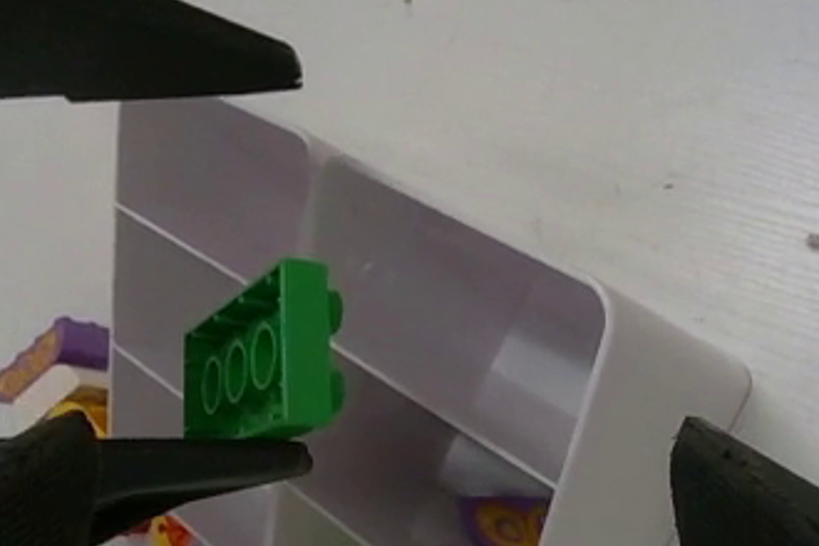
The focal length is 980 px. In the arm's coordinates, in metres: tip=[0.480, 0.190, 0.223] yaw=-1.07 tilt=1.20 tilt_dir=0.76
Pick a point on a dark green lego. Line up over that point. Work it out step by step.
Dark green lego: pixel (259, 361)
Where the gripper would land: (741, 507)
Gap right in the image ≈ -0.046 m
Gap up in the image ≈ 0.020 m
Image right, in the arm's axes = (cos(yaw), sin(yaw)) = (cos(-1.07), sin(-1.07)) = (0.480, -0.877)
Image up, in the arm's axes = (-sin(yaw), cos(yaw)) = (0.877, 0.480)
Move = gap right × image right + gap up × image up = -0.046 × (0.480, -0.877) + 0.020 × (0.877, 0.480) = (-0.005, 0.050) m
Target = tip + move = (0.480, 0.190) + (-0.005, 0.050) = (0.475, 0.240) m
Distance to move = √((-0.005)² + 0.050²) = 0.050 m
Lined up already (within 0.02 m)? 0.050 ≥ 0.02, so no
